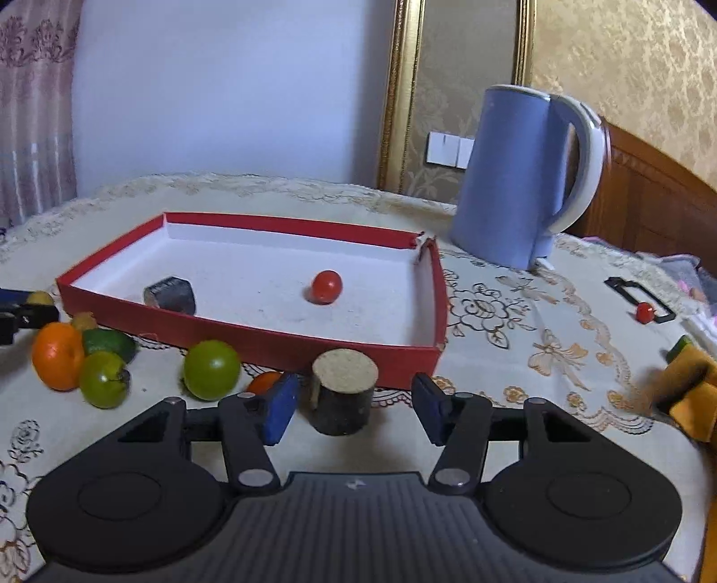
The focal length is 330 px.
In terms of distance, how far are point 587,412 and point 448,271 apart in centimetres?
22.1

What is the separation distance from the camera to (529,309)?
307 mm

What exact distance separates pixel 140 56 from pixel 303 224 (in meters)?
1.12

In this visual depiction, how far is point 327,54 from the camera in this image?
2.660ft

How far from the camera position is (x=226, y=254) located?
345 millimetres

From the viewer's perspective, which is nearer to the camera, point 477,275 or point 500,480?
point 500,480

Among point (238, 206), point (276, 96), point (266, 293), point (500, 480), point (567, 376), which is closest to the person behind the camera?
point (500, 480)

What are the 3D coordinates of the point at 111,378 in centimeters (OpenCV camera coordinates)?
(-13.9, 4.4, 15.0)

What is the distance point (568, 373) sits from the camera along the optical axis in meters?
0.23

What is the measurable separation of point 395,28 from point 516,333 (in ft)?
2.88

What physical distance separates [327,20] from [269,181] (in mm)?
599

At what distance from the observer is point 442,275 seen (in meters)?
0.27

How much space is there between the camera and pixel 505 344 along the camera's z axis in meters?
0.25

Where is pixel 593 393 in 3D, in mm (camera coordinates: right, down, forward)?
(184, 73, 205)

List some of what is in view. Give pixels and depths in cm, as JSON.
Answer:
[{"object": "red cherry tomato", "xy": [326, 287], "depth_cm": 27.2}, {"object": "blue kettle", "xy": [516, 180], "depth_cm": 35.6}]

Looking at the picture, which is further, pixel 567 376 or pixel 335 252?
pixel 335 252

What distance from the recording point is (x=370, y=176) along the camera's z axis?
100.6 cm

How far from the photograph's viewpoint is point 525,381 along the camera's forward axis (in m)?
0.22
